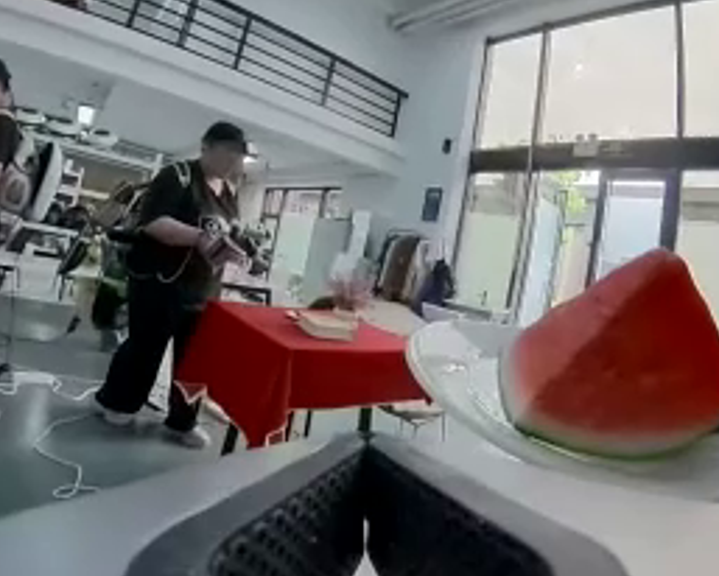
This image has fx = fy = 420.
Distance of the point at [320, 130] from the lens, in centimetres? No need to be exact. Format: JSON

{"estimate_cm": 491}

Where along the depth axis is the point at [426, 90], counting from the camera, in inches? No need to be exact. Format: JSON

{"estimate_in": 217}

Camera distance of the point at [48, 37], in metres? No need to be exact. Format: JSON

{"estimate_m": 2.95}

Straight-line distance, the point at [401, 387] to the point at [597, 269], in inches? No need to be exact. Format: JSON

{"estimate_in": 130}

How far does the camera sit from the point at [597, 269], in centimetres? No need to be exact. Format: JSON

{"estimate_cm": 394}

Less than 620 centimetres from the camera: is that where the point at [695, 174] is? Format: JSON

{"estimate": true}

